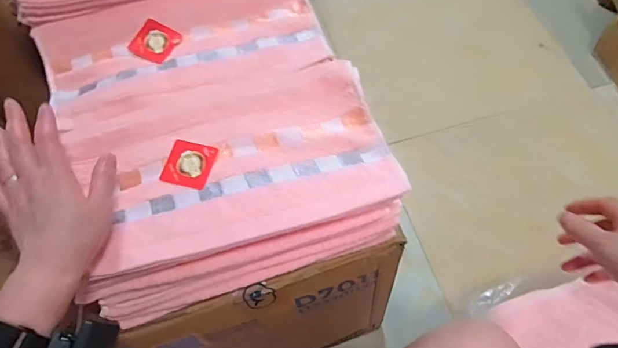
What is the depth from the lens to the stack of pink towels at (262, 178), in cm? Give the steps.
Edges: (78, 299), (397, 162)
Actual span across the line of sight ≈ 39.6 cm
Span in pixels = sqrt((397 - 78)^2 + (299 - 162)^2) = 347 px
Focal length ≈ 440 px
Depth = focal length * actual span / span in pixels = 440 * 39.6 / 347 = 50.2 cm
